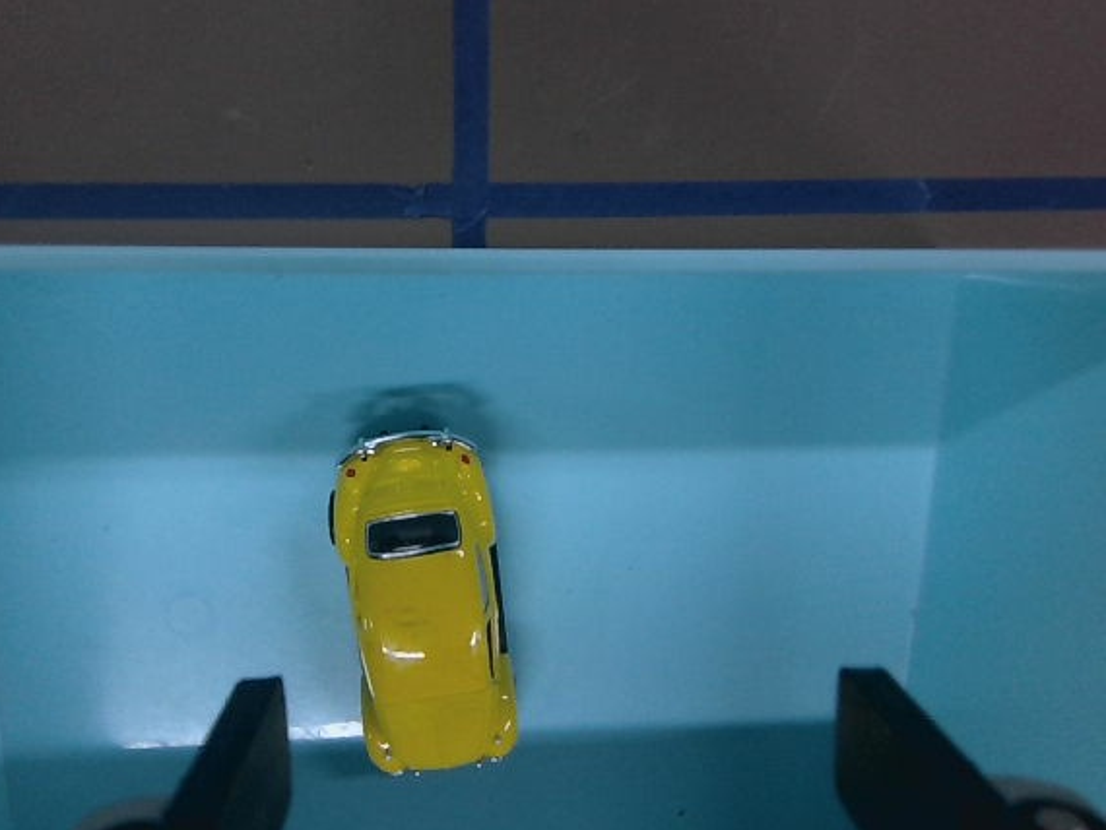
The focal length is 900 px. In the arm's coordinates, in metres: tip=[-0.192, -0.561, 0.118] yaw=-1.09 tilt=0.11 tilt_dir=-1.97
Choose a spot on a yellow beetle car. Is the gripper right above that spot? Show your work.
Yellow beetle car: at (410, 503)
Where the gripper would land: (502, 495)
Gap right in the picture: about -0.027 m
Gap up in the picture: about 0.011 m
Picture right, in the arm's axes = (cos(yaw), sin(yaw)) = (cos(-1.09), sin(-1.09)) = (0.462, -0.887)
Picture up, in the arm's axes = (-sin(yaw), cos(yaw)) = (0.887, 0.462)
Move = gap right * picture right + gap up * picture up = -0.027 * (0.462, -0.887) + 0.011 * (0.887, 0.462) = (-0.003, 0.029) m
New position = tip + move = (-0.192, -0.561) + (-0.003, 0.029) = (-0.195, -0.532) m
Length of the move = sqrt((-0.003)^2 + 0.029^2) = 0.029 m
Lined up (within 0.02 m)? 0.029 >= 0.02, so no
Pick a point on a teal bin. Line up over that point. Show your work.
Teal bin: at (777, 470)
Where the gripper would land: (502, 495)
Gap right in the picture: about 0.085 m
Gap up in the picture: about 0.004 m
Picture right, in the arm's axes = (cos(yaw), sin(yaw)) = (cos(-1.09), sin(-1.09)) = (0.462, -0.887)
Picture up, in the arm's axes = (-sin(yaw), cos(yaw)) = (0.887, 0.462)
Move = gap right * picture right + gap up * picture up = 0.085 * (0.462, -0.887) + 0.004 * (0.887, 0.462) = (0.043, -0.074) m
New position = tip + move = (-0.192, -0.561) + (0.043, -0.074) = (-0.149, -0.635) m
Length of the move = sqrt(0.043^2 + (-0.074)^2) = 0.086 m
Lined up to begin with (within 0.02 m)? 0.086 >= 0.02, so no
